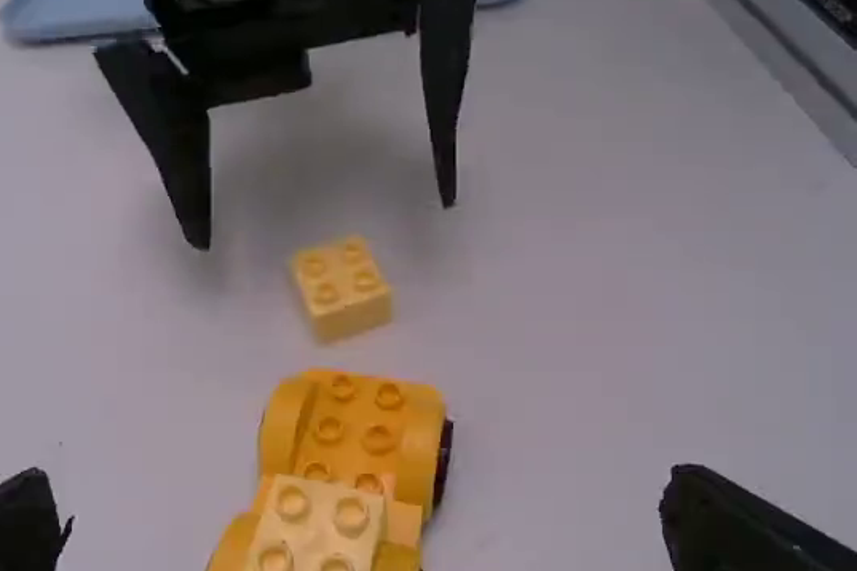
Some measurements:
* **wrist cam up-down from the gripper axis to the light-yellow brick near (300,565):** 0.063 m down
* **left/right shift for the light-yellow brick near (300,565):** 0.016 m to the left
